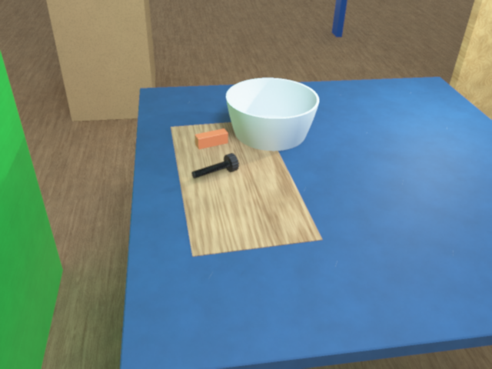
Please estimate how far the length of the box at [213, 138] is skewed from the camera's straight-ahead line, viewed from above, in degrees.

64°

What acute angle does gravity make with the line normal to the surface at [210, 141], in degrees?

89°

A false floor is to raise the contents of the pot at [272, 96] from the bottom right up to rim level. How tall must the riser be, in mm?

89 mm

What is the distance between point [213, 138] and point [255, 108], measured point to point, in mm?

179 mm

